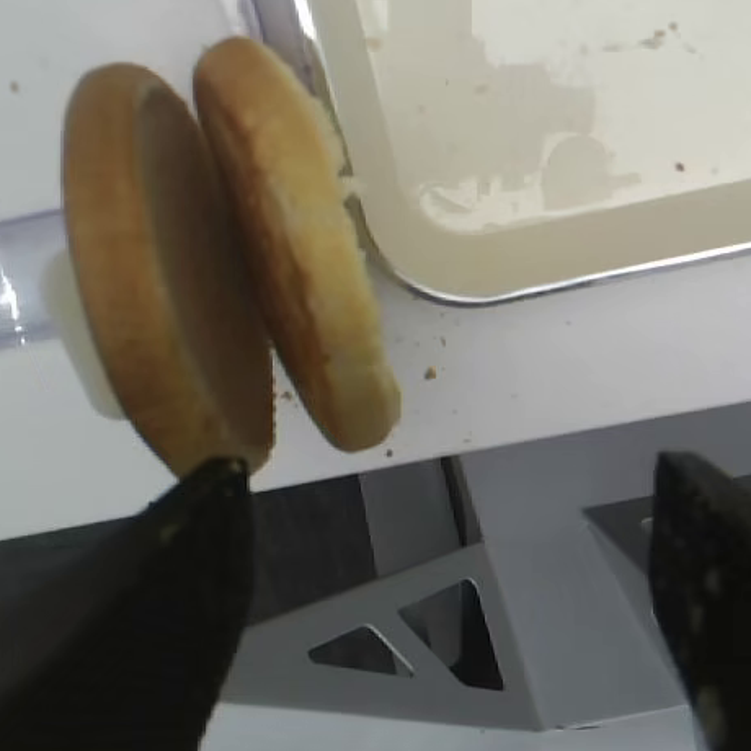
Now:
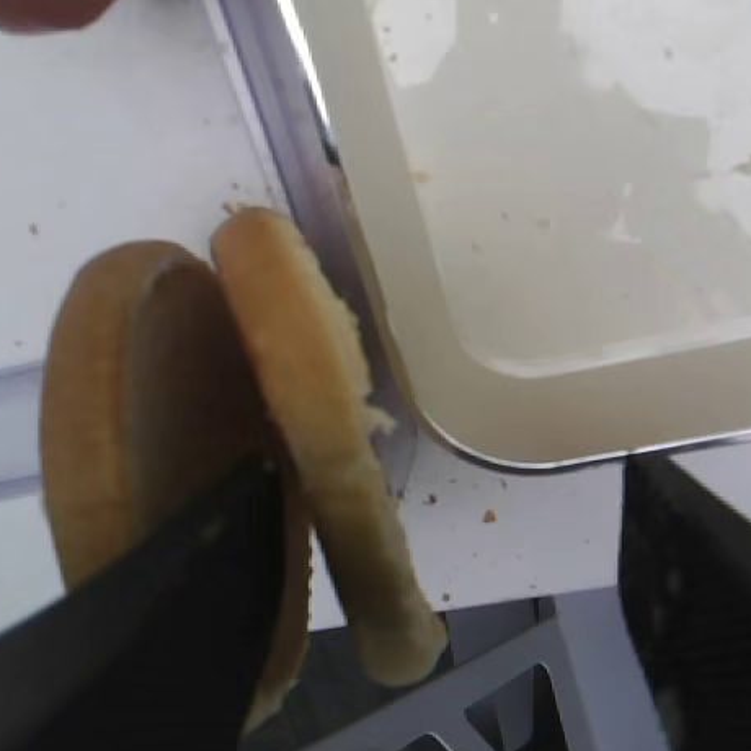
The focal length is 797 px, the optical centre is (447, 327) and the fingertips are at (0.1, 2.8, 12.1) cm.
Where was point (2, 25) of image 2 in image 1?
out of view
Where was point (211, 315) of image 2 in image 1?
[189, 149]
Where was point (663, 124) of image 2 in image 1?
[582, 0]
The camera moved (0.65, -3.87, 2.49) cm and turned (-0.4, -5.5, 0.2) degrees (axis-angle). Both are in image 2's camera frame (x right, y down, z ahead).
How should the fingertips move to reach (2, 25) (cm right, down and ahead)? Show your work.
Same point in image 1: out of view, so can't triangulate
Estimated depth: about 11.9 cm
Right of the camera = (x - centre x) * depth / focal length = (2 - 447) * 11.9 / 797 = -6.6 cm
Down from the camera = (y - centre y) * depth / focal length = (25 - 327) * 11.9 / 797 = -4.5 cm
Offset = (right, down, depth) - fingertips = (-6.6, -4.5, 11.9) - (0.1, 2.8, 12.1) = (-6.7, -7.3, -0.2) cm
Would the fingertips close on that exact spot? no
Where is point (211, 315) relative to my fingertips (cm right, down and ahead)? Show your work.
Same point in image 1: (189, 149)
Lens distortion: small
Without the rotation = (189, 149) rotated by (0.4, 5.5, -0.2) degrees = (270, 149)
Shift in y = 149 - 315 = -166 px
Pixels from centre = 149 - 327 = -178 px
Depth = (focal length * move down - pixels from centre * move ahead) / shift = (797 * (-3.87) - (-178) * 2.49) / (-166) = (-3084.39 - (-443.22)) / (-166) = -2641.17 / (-166) = 15.9 cm
Right of the camera = (x - centre x) * depth / focal length = (211 - 447) * 15.9 / 797 = -4.7 cm
Down from the camera = (y - centre y) * depth / focal length = (315 - 327) * 15.9 / 797 = -0.2 cm
Offset = (right, down, depth) - fingertips = (-4.7, -0.2, 15.9) - (0.1, 2.8, 12.1) = (-4.8, -3.0, 3.8) cm
Would the fingertips close on that exact spot? no
